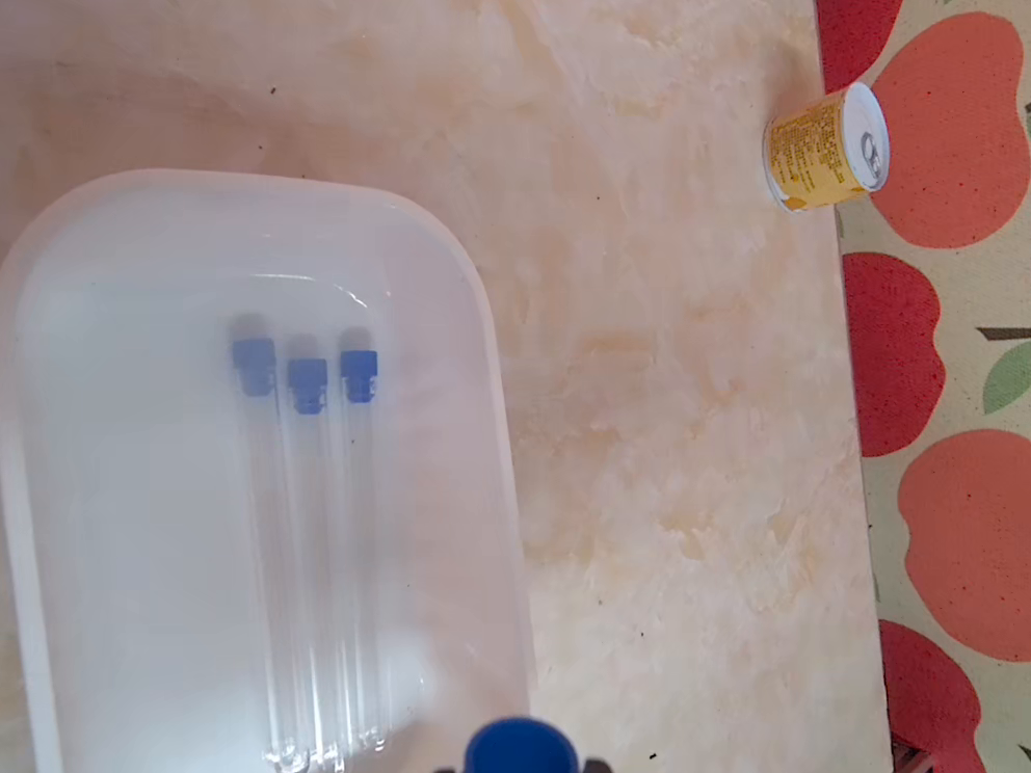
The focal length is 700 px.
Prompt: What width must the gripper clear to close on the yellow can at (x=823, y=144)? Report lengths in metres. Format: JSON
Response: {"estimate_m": 0.093}

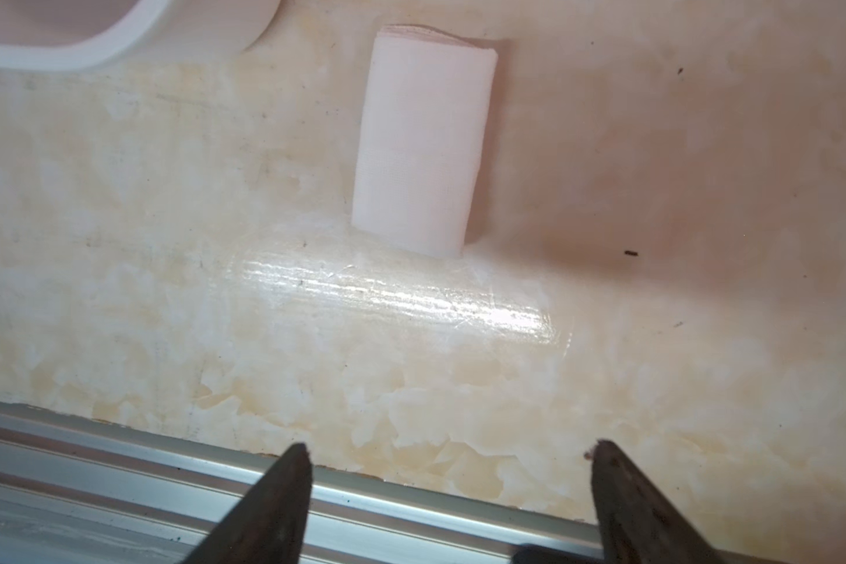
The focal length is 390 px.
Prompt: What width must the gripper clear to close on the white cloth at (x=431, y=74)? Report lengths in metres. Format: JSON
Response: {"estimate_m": 0.050}

